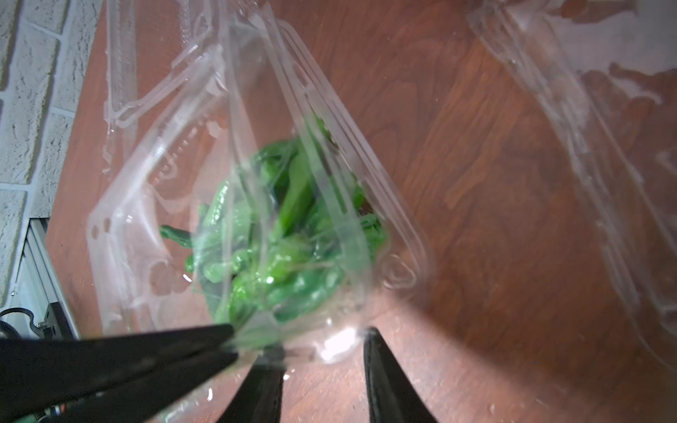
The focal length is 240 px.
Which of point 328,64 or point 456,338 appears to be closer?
point 456,338

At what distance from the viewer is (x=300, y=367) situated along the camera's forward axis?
0.149m

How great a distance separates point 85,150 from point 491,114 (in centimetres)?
47.5

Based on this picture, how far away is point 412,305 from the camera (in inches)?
4.73

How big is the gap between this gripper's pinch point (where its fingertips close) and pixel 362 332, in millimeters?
41

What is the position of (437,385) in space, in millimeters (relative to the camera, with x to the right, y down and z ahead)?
(51, 78, 113)

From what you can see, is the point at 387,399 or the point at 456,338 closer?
the point at 387,399

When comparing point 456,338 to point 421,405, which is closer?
point 421,405

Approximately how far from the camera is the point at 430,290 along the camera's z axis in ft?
0.382

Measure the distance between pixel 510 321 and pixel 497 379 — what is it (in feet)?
0.080

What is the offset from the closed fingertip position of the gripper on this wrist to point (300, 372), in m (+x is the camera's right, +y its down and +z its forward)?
(-0.020, 0.044, 0.054)

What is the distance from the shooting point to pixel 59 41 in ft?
1.266

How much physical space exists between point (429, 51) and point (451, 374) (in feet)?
0.484

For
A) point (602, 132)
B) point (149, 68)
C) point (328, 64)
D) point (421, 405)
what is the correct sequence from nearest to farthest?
point (421, 405) → point (602, 132) → point (328, 64) → point (149, 68)

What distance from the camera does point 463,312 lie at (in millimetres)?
110

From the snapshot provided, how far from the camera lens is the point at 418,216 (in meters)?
0.120

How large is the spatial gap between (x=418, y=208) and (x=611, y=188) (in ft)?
0.226

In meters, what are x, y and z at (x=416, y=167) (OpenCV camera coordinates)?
(0.044, -0.020, 0.122)

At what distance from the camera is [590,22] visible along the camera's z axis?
0.093 metres

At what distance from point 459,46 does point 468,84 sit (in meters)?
0.019

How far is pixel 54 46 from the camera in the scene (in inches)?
15.20

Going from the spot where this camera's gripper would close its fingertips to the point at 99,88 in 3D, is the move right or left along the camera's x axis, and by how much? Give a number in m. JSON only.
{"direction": "left", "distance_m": 0.305}

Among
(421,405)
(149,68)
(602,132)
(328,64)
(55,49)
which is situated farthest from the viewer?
(55,49)

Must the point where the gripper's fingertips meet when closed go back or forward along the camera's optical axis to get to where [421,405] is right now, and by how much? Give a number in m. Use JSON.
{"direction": "back", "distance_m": 0.035}

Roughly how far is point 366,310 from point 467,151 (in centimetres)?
9.1

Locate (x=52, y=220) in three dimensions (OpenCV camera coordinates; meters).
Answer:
(-0.461, 0.016, 0.391)

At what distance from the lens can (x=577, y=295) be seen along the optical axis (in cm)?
9.2
